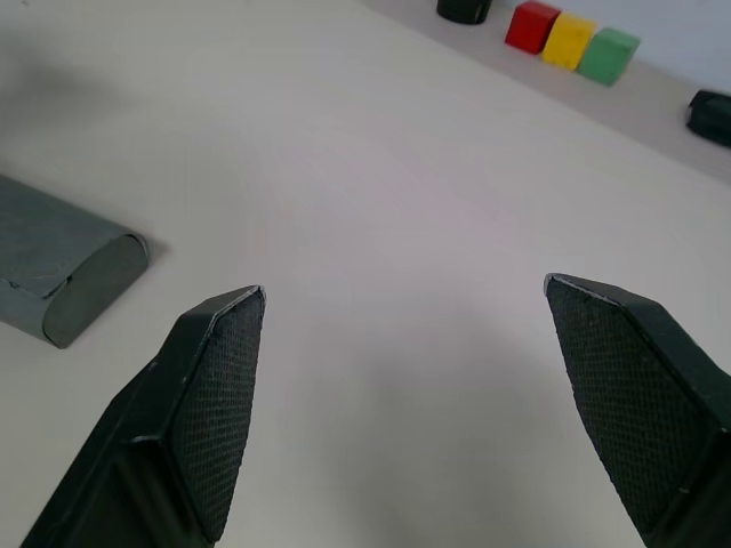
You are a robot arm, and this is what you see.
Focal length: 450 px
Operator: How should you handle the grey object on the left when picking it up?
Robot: Grip it gently across its narrower sides so its covering isn't crushed or scuffed.
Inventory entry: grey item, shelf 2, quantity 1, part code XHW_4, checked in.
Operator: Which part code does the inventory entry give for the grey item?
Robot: XHW_4
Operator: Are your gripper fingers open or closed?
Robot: Open
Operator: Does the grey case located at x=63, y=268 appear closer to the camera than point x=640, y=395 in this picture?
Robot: no
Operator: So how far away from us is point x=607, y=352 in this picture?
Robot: Seen from the camera, point x=607, y=352 lies at a depth of 3 inches.
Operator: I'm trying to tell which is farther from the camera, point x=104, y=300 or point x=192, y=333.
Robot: Of point x=104, y=300 and point x=192, y=333, the one with the larger depth is point x=104, y=300.
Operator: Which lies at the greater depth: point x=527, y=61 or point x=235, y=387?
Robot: Comparing how far point x=527, y=61 and point x=235, y=387 are from the camera, the farther is point x=527, y=61.
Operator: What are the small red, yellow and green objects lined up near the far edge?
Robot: Coloured cubes, or blocks
